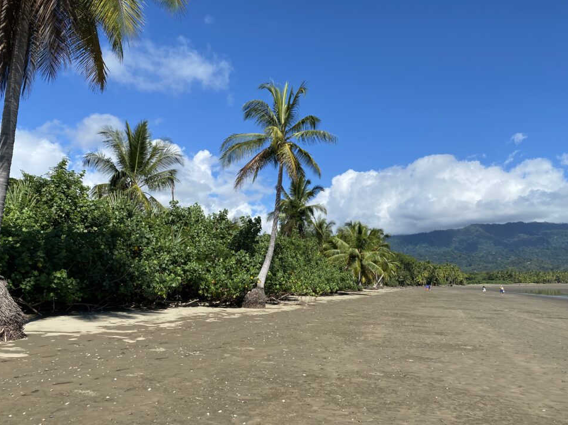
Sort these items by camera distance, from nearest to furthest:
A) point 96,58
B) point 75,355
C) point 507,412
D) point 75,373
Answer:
1. point 507,412
2. point 75,373
3. point 75,355
4. point 96,58

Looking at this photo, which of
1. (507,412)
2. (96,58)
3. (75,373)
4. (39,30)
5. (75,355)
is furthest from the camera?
(96,58)

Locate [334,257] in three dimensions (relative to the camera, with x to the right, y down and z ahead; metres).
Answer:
(5.74, 5.11, 42.25)

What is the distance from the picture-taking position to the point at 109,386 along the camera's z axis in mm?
4801

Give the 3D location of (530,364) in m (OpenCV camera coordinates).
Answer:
(4.60, 2.84, 7.05)

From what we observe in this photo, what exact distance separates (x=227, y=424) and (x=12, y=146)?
791cm

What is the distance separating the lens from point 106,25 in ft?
26.6

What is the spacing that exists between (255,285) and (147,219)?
632 cm

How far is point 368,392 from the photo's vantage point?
495cm

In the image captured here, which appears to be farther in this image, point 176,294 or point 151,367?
point 176,294

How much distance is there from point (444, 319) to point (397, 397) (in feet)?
38.3

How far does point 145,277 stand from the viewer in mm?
13067

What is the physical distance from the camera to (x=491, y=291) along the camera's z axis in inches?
2928

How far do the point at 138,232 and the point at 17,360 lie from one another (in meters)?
8.30

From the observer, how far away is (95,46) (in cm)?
956

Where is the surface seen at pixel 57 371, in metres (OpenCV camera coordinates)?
(-3.33, 2.34, 5.42)

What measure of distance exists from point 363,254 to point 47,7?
42.3 metres

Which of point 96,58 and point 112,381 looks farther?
point 96,58

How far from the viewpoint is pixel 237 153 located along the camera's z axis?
774 inches

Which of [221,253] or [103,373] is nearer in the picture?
[103,373]

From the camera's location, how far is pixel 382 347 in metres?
8.40

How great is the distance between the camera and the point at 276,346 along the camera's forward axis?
321 inches

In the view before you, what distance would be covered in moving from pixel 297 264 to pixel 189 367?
20699 millimetres
